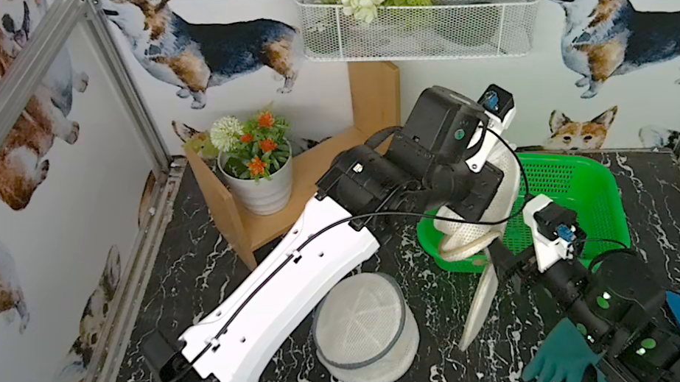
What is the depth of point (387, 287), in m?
0.885
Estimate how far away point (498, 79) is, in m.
1.143
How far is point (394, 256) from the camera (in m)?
1.070
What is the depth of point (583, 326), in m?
0.638
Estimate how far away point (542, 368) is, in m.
0.901
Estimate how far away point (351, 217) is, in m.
0.471
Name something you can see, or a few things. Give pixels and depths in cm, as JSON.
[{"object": "teal rubber glove", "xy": [559, 363], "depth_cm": 90.9}, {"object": "wooden shelf stand", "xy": [375, 110], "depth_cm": 106.2}, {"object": "white plant pot", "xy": [262, 196], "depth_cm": 98.9}, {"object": "green plastic basket", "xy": [592, 194], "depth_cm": 108.7}, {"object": "artificial flower plant in pot", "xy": [253, 154], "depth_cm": 94.2}]
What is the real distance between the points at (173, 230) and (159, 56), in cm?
34.2
